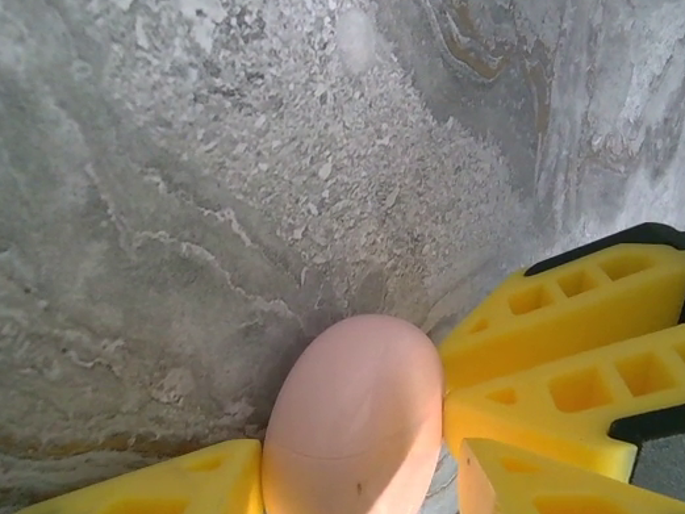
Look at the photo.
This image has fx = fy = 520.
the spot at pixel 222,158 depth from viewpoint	3.3 inches
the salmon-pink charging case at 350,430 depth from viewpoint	3.4 inches
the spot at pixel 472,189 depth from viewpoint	5.8 inches
